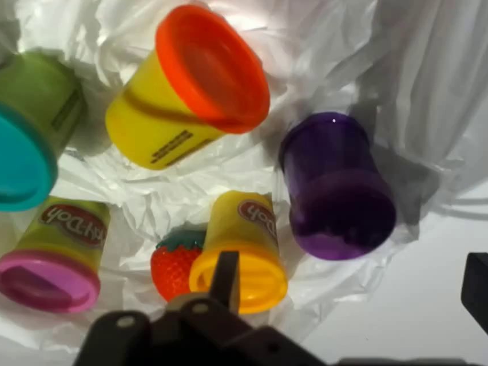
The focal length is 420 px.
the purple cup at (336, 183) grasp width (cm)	4.0
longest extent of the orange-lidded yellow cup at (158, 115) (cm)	6.4
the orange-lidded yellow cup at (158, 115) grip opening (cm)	4.6
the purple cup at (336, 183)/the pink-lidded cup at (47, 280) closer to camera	purple cup
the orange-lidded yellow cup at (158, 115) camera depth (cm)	15.4
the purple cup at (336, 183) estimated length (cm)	6.8
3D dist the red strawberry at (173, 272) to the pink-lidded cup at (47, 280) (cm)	6.2
